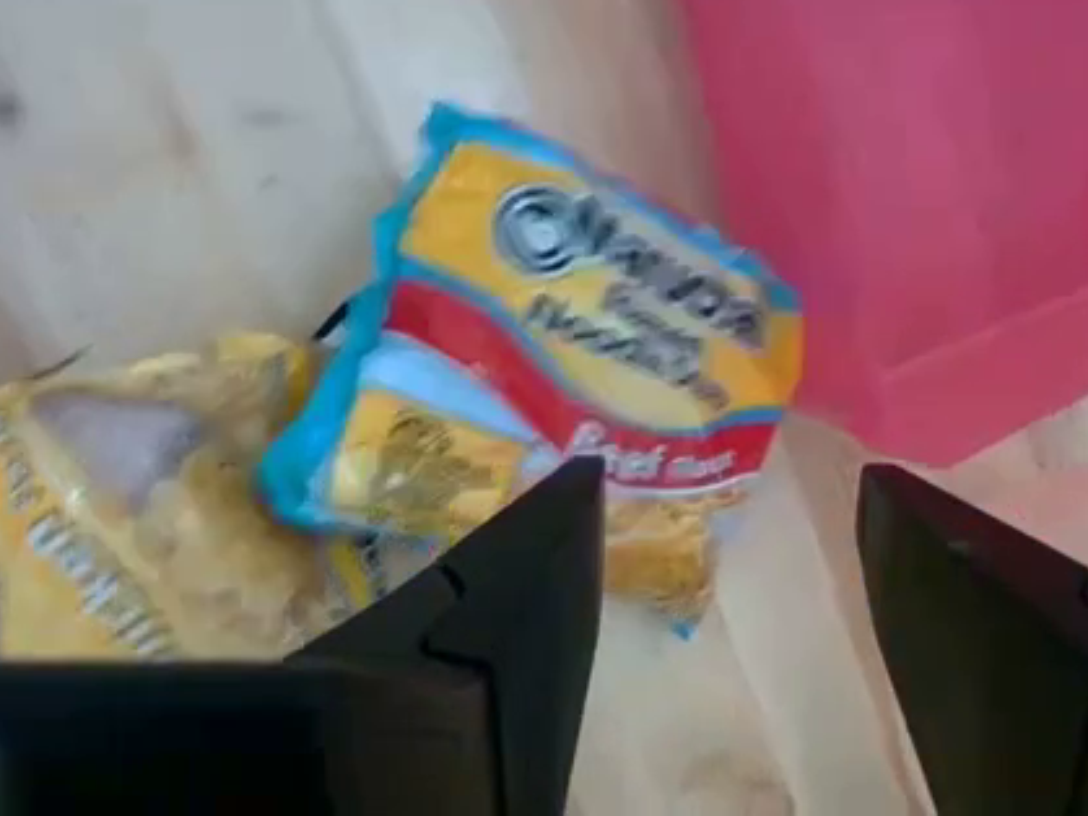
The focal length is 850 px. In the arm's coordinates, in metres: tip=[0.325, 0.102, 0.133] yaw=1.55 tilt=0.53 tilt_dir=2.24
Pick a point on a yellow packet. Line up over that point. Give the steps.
Yellow packet: pixel (61, 505)
Where the gripper would land: (525, 421)
Gap right in the image ≈ -0.095 m
Gap up in the image ≈ -0.015 m
Image right, in the arm's axes = (cos(yaw), sin(yaw)) = (cos(1.55), sin(1.55)) = (0.021, 1.000)
Image up, in the arm's axes = (-sin(yaw), cos(yaw)) = (-1.000, 0.021)
Move = gap right × image right + gap up × image up = -0.095 × (0.021, 1.000) + (-0.015) × (-1.000, 0.021) = (0.013, -0.095) m
Goal = tip + move = (0.325, 0.102) + (0.013, -0.095) = (0.338, 0.007) m
Distance to move = √(0.013² + (-0.095)²) = 0.096 m
Lined up before the move (within 0.02 m)? 0.096 ≥ 0.02, so no
